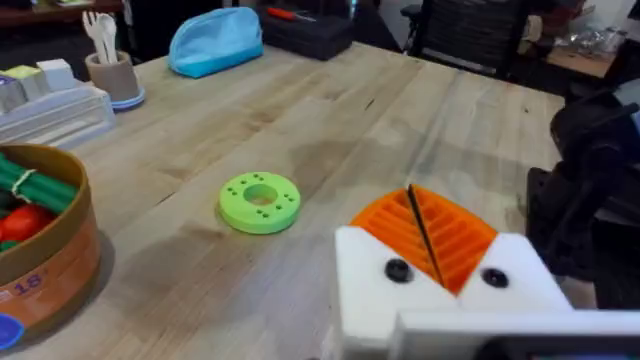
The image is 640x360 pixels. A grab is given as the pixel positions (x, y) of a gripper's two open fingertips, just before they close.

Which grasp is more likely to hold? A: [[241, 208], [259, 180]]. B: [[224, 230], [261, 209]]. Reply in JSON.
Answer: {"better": "B", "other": "finger_hits_object"}

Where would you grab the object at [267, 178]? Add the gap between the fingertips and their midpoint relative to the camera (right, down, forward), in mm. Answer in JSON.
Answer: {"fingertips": [[237, 235], [302, 200]], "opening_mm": 90, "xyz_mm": [-49, 36, 398]}

